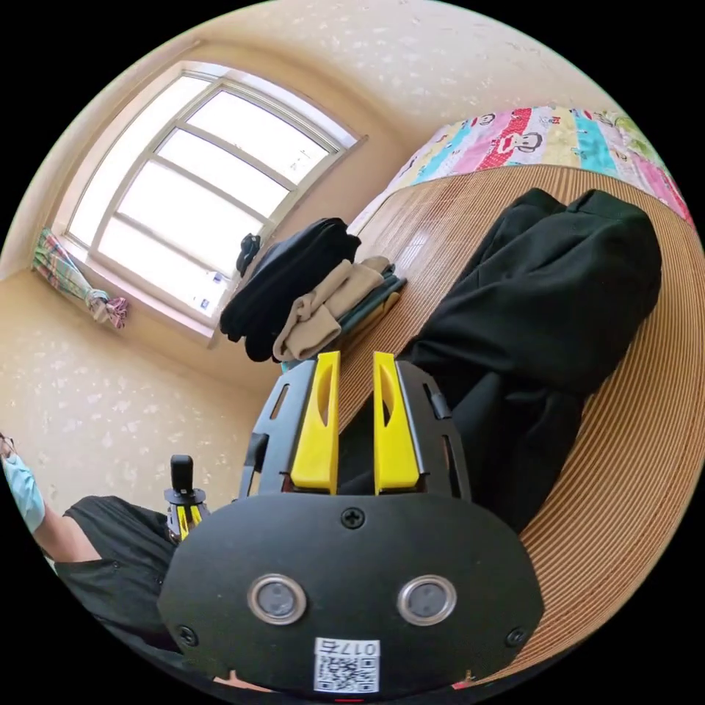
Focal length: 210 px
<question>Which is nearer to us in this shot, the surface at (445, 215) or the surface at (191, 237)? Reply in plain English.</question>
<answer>The surface at (445, 215) is closer to the camera.</answer>
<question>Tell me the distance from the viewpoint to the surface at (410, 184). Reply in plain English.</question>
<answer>Close to 60.8 centimetres.</answer>
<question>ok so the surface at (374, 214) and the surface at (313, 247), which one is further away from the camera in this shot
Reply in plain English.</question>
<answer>The surface at (374, 214) lies farther out.</answer>
